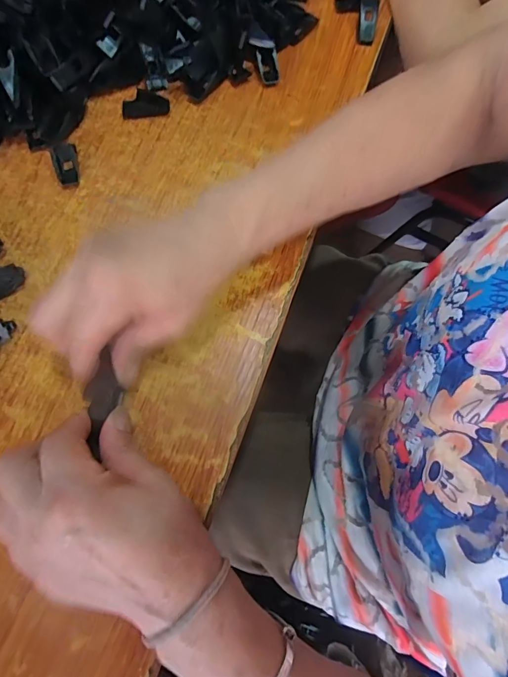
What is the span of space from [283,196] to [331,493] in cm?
27.7

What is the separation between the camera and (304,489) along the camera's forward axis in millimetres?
397

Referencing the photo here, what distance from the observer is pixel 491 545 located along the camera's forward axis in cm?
17.6

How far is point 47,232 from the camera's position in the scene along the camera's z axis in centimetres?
31.3

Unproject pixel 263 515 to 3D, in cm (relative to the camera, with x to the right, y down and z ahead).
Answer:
(0.9, 17.0, 37.1)

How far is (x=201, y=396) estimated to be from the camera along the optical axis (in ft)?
0.890

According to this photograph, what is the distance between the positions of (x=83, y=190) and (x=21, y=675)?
332 millimetres

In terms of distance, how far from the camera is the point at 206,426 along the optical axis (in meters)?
0.265

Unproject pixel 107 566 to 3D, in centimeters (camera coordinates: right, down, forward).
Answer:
(-7.1, 11.0, 18.7)

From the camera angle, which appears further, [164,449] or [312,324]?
[312,324]

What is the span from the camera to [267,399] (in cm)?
49.7

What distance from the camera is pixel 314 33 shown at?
384mm

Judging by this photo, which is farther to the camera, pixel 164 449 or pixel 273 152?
pixel 273 152

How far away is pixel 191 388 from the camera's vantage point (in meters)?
0.274

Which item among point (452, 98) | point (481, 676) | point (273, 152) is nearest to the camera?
point (481, 676)

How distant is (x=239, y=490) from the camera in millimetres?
376

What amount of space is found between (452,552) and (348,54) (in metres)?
0.428

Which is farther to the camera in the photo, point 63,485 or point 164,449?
point 164,449

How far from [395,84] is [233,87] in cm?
16.5

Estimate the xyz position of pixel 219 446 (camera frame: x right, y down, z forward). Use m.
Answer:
(-0.024, 0.074, 0.264)

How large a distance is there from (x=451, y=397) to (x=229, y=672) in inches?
6.96

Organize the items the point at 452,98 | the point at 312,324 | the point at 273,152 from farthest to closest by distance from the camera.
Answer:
the point at 312,324 > the point at 273,152 > the point at 452,98

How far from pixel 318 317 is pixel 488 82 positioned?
0.268 m
